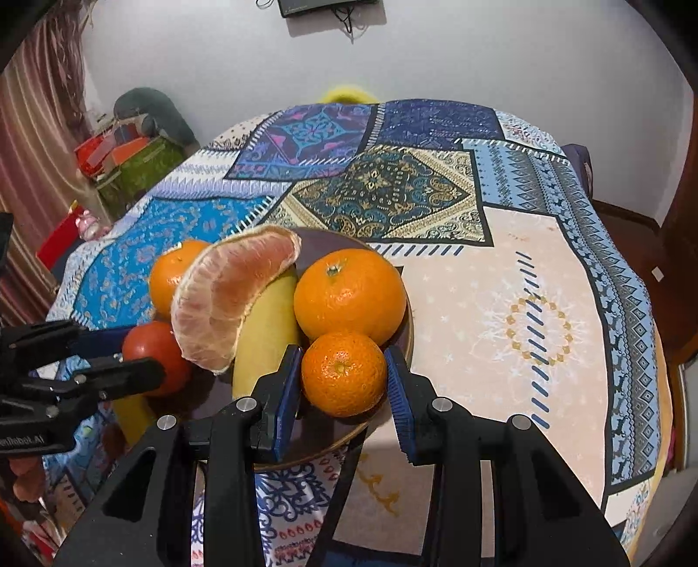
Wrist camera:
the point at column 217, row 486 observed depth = 45 millimetres.
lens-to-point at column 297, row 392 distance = 100 millimetres.
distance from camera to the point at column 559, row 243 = 188 millimetres.
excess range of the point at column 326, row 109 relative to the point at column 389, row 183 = 149 millimetres.
